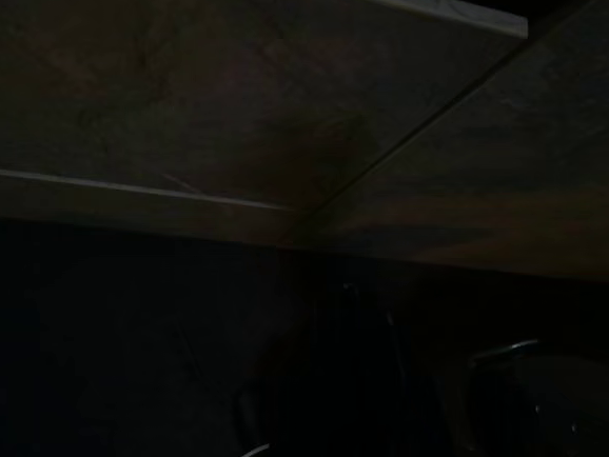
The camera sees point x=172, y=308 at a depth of 62.6cm.
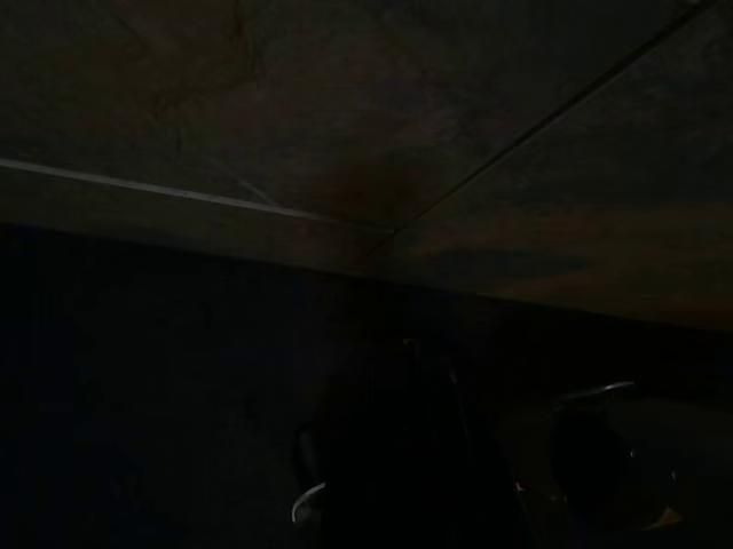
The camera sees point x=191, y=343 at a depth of 61.0cm.
